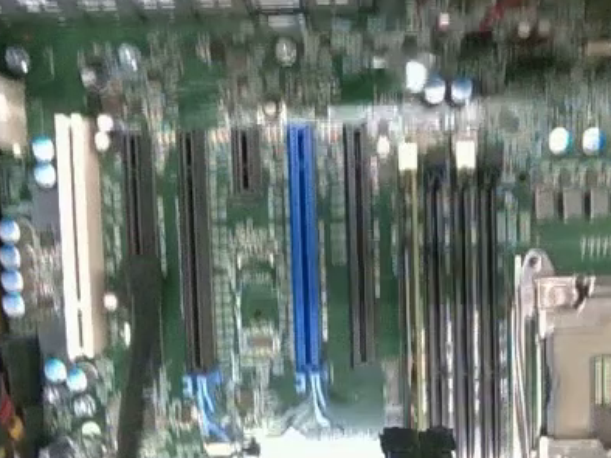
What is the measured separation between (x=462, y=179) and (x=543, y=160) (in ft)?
0.12

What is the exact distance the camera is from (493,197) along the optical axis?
22.6 centimetres

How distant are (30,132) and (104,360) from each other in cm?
9.1

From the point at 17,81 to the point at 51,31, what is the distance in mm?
23

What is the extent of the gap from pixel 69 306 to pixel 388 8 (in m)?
0.16

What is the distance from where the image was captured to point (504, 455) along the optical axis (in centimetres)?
22.4

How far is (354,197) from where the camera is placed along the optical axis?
23.1 cm

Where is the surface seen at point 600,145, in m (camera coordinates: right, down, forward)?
(0.113, -0.032, 0.223)

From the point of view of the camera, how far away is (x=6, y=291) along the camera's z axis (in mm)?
244

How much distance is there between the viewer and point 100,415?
0.24 m

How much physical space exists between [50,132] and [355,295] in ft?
0.43

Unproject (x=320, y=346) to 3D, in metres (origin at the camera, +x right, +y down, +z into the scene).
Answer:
(0.006, 0.045, 0.230)

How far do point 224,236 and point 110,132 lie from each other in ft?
0.18

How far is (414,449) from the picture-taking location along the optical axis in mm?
133

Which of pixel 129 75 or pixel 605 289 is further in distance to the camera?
pixel 129 75

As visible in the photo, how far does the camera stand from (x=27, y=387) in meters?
0.23

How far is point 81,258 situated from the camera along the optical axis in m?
0.23

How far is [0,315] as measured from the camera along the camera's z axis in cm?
24.2

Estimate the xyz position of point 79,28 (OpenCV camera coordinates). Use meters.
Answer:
(-0.084, -0.075, 0.244)
